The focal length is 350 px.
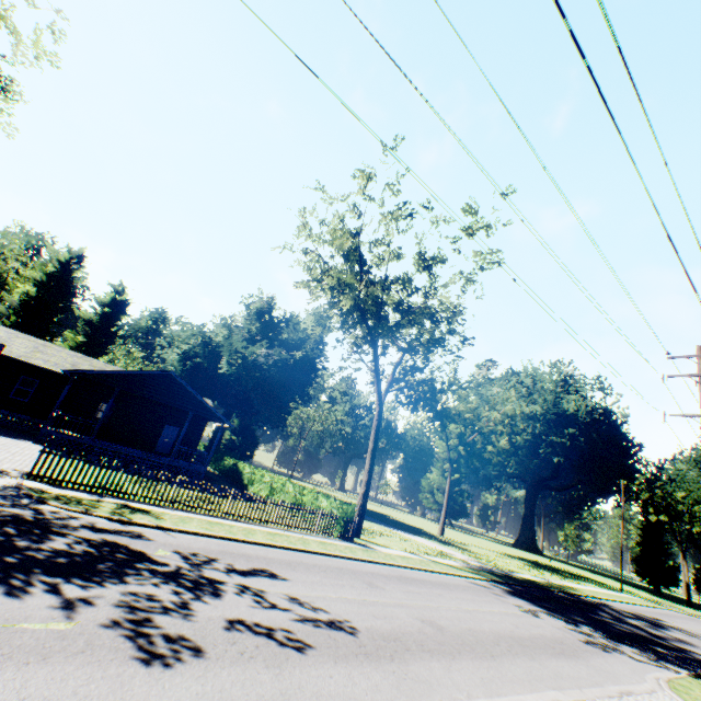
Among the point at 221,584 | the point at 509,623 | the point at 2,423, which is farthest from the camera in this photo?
the point at 2,423

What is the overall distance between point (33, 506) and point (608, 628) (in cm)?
2431

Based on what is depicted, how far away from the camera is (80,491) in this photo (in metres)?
12.7

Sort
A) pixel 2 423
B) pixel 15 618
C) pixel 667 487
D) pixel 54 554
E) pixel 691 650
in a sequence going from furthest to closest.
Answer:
1. pixel 667 487
2. pixel 2 423
3. pixel 691 650
4. pixel 54 554
5. pixel 15 618

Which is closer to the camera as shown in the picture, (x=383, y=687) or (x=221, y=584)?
(x=383, y=687)

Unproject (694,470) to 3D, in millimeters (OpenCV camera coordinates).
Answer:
(50431, 17558, 51312)

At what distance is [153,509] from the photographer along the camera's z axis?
43.2 feet

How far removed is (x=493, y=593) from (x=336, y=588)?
1098 cm

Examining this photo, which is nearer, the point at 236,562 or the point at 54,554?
the point at 54,554

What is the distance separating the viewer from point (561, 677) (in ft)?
29.0

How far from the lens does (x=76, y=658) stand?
459 centimetres

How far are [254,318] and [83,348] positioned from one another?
3012 centimetres

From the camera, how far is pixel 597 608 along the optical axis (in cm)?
2223

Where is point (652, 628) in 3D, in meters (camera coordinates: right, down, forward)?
(18.00, 16.56, 20.91)

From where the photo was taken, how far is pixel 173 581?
7754 millimetres

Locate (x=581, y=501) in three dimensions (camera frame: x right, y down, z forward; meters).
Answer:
(43.91, 28.68, 66.75)

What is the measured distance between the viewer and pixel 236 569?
9727 millimetres

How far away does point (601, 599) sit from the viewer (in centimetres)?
2756

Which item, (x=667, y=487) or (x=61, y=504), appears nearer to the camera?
(x=61, y=504)

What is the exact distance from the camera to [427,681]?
6617 millimetres

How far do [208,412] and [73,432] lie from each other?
862 centimetres

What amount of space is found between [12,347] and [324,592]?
93.2 feet

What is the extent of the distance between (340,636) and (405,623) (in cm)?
287
